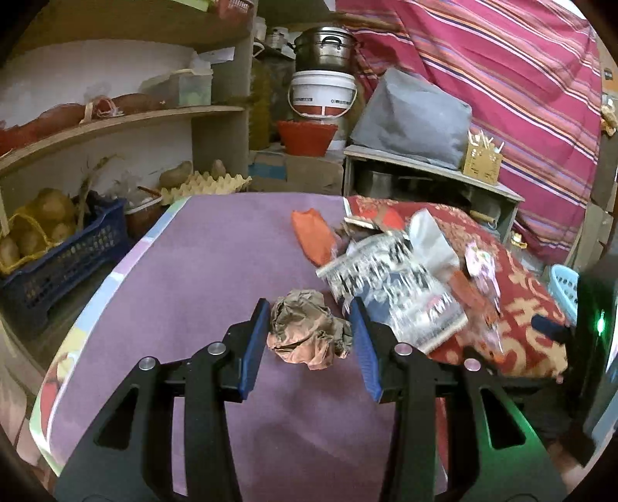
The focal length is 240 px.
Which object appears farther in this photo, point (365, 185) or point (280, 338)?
point (365, 185)

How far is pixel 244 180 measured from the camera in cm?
80.0

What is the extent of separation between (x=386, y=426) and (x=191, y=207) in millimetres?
483

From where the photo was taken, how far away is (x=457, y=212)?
0.511m

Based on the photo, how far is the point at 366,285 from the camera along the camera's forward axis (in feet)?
0.686

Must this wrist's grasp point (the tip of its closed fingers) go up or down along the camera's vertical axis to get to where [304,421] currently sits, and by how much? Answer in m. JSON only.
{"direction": "down", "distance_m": 0.093}

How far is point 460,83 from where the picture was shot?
78.4 cm

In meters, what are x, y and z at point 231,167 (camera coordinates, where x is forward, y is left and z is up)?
(0.830, 0.290, 0.293)

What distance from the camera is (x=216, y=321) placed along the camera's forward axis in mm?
217

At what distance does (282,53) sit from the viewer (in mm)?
905

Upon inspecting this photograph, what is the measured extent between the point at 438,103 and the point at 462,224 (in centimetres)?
57.3

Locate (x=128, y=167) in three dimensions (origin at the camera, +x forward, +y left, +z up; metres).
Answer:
(0.560, 0.563, 0.246)

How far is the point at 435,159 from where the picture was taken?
812 mm

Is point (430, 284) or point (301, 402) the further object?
point (430, 284)

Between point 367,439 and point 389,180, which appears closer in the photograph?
point 367,439

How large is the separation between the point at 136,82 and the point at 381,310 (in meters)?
0.848

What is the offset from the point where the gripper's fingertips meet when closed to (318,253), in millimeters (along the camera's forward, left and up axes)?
(192, -14, 24)

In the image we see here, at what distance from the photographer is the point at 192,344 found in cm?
18.9

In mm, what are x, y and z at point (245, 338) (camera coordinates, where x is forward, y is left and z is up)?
(86, 25, -36)

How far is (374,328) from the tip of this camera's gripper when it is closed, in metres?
0.047

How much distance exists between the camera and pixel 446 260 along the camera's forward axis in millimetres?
235

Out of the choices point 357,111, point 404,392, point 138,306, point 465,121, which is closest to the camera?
point 404,392

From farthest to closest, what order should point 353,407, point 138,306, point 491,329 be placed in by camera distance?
point 138,306 → point 491,329 → point 353,407

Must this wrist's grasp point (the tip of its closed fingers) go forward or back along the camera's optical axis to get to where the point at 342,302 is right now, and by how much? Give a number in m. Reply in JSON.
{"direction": "forward", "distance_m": 0.080}

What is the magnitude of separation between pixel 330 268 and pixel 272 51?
1137mm

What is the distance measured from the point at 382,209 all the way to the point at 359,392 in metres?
0.226

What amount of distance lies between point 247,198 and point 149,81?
1.666ft
